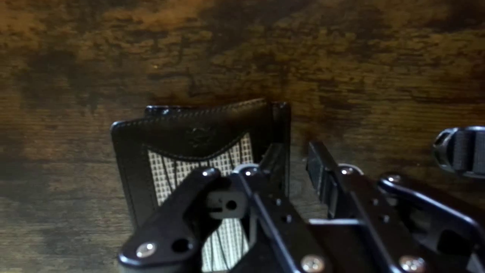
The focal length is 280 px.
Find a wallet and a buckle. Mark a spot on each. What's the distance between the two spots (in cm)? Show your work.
Wallet: at (201, 136), depth ≈ 15.2 cm
Buckle: at (460, 151), depth ≈ 14.1 cm
Offset across the image ≈ 13.3 cm
Depth offset = 15.2 - 14.1 = 1.1 cm
Straight-line distance = sqrt(offset across the image^2 + depth offset^2) = sqrt(13.3^2 + 1.1^2) = 13.3 cm
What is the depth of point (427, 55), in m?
0.161
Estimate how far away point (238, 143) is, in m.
0.155
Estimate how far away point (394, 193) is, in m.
0.103
